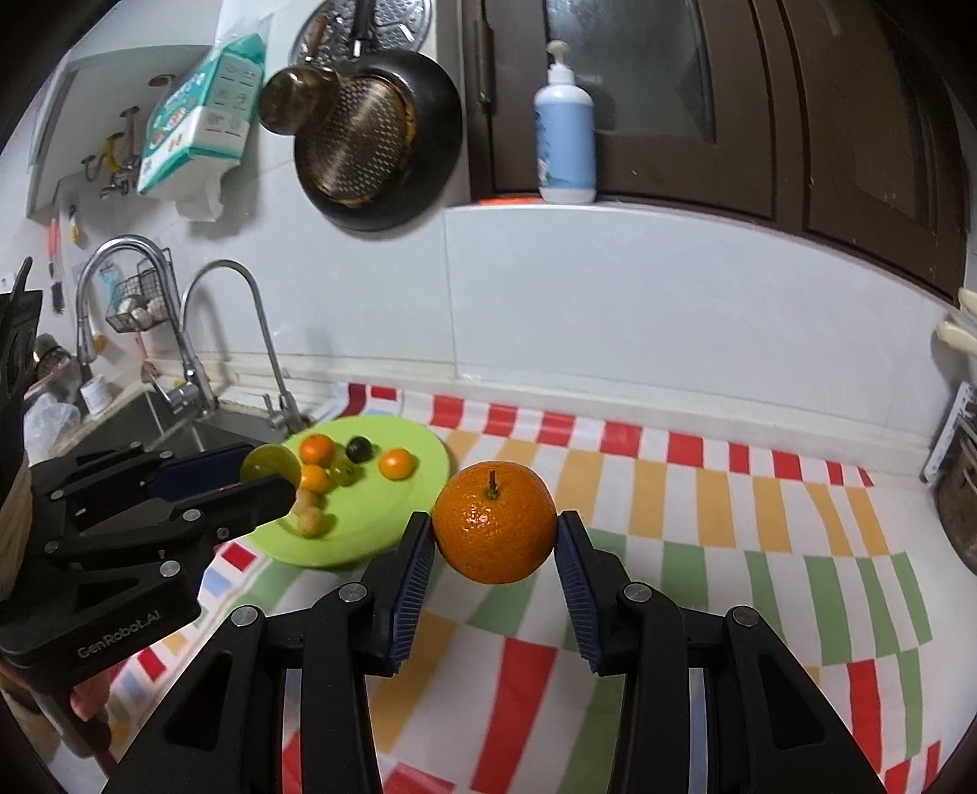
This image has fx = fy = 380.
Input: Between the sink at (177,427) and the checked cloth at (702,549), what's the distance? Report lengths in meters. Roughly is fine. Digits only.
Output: 0.82
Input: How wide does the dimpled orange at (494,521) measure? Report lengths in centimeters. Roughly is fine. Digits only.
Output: 4
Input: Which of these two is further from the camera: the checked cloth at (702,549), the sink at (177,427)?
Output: sink
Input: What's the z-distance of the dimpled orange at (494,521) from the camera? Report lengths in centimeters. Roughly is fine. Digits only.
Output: 10
